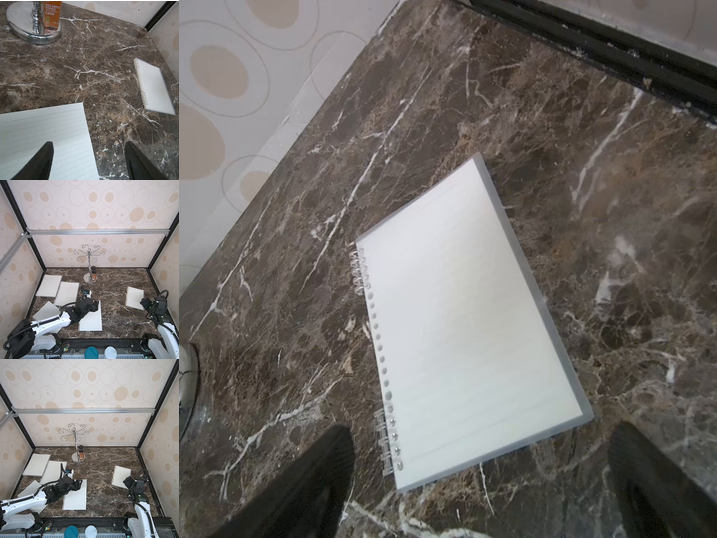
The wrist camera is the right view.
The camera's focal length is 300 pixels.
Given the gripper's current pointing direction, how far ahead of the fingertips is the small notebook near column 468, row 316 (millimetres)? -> 133 millimeters.
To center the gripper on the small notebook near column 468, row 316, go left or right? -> Left.
